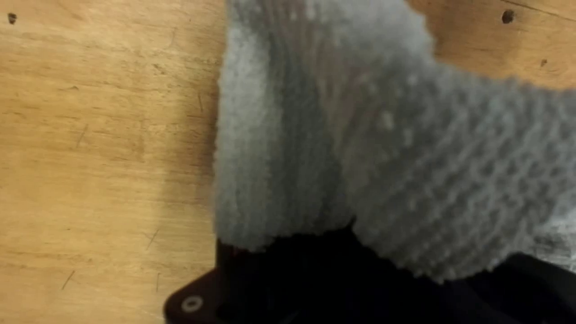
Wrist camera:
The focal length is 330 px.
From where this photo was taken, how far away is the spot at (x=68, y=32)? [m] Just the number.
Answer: 0.197
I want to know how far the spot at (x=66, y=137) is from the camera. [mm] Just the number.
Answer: 215
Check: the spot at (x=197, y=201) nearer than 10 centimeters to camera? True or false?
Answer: false
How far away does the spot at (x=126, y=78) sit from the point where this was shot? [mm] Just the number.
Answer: 210
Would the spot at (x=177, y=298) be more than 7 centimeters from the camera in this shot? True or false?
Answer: true
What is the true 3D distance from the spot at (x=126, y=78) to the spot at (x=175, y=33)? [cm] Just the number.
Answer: 4.2
